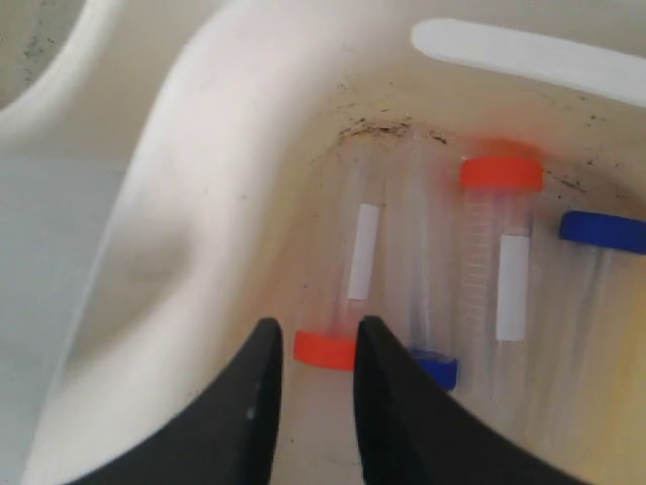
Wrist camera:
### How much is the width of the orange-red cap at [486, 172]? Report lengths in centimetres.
1.3 centimetres

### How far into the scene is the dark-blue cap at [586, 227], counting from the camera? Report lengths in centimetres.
20.8 centimetres

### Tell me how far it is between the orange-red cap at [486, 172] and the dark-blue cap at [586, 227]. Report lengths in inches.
1.8 inches

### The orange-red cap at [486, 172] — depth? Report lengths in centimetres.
22.5 centimetres

